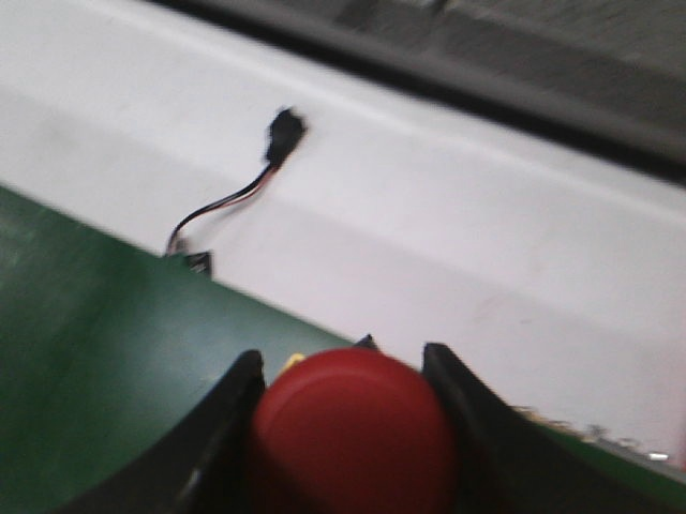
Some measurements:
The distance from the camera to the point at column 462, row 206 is 0.34m.
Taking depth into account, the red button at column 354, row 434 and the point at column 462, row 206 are 0.27m apart.
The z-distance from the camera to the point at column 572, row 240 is 0.32m.
